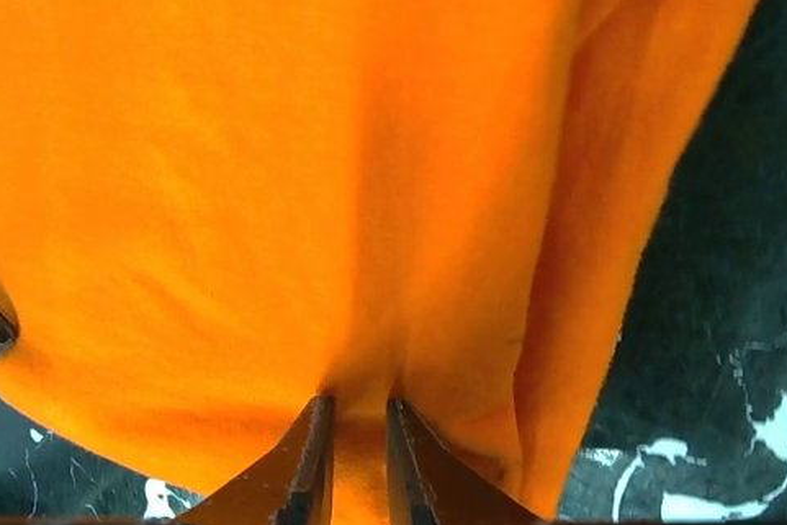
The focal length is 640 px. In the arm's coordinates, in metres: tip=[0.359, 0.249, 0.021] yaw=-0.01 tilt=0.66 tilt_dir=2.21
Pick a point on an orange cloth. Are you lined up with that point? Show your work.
Orange cloth: at (252, 172)
Going straight down, the gripper lands at: (359, 414)
Error right in the image ≈ -0.022 m
Error up in the image ≈ 0.055 m
Image right, in the arm's axes = (cos(yaw), sin(yaw)) = (cos(-0.01), sin(-0.01)) = (1.000, -0.010)
Image up, in the arm's axes = (-sin(yaw), cos(yaw)) = (0.010, 1.000)
Move = error right * image right + error up * image up = -0.022 * (1.000, -0.010) + 0.055 * (0.010, 1.000) = (-0.021, 0.055) m
Goal = tip + move = (0.359, 0.249) + (-0.021, 0.055) = (0.338, 0.304) m
Length of the move = sqrt((-0.021)^2 + 0.055^2) = 0.059 m
Lined up (within 0.02 m)? 0.059 >= 0.02, so no
